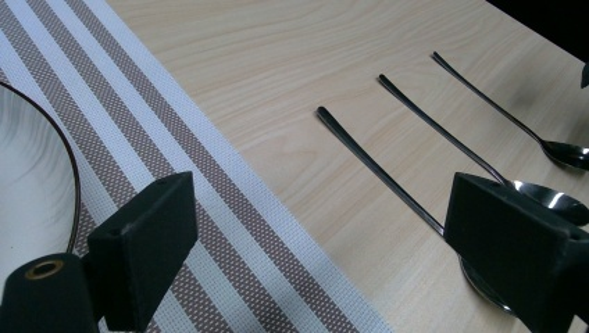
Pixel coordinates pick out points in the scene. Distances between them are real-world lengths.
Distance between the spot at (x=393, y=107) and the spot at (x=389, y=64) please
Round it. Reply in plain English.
~6 centimetres

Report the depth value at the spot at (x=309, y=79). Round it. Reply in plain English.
Maybe 25 centimetres.

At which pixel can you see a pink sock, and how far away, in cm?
I don't see any pink sock in this image.

